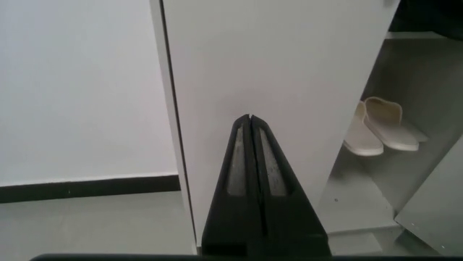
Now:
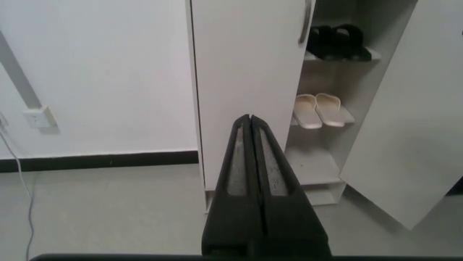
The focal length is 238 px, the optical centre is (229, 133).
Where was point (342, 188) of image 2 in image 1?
[396, 235]
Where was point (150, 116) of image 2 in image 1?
[117, 130]
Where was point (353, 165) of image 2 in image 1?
[424, 209]
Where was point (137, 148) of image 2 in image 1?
[104, 172]
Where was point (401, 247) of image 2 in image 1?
out of view
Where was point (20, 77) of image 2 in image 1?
out of view
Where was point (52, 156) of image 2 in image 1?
out of view
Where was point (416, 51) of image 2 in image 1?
out of view
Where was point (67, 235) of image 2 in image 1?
out of view
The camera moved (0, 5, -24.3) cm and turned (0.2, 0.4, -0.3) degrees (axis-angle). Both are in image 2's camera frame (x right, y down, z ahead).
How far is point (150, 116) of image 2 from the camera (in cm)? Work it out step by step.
In image 1: (117, 130)
Lens distortion: small
Corrected for the turn = (117, 130) rotated by (-0.2, -0.4, 0.3) degrees = (115, 130)
Disparity in x = 115 - 150 = -35 px
Pixels from centre = 115 - 229 = -114 px
Depth = (focal length * move right - pixels from centre * move ahead) / disparity = (238 * 0 - (-114) * (-24.3)) / (-35) = (0 - 2770.2) / (-35) = -2770.2 / (-35) = 79.1 cm
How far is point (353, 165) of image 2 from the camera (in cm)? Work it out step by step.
In image 1: (424, 209)
Lens distortion: small
Corrected for the turn = (424, 209) rotated by (-0.2, -0.4, 0.3) degrees = (421, 210)
Disparity in x = 421 - 353 = 68 px
Pixels from centre = 421 - 229 = 192 px
Depth = (focal length * move right - pixels from centre * move ahead) / disparity = (238 * 0 - 192 * (-24.3)) / 68 = (0 - (-4665.6)) / 68 = 4665.6 / 68 = 68.6 cm
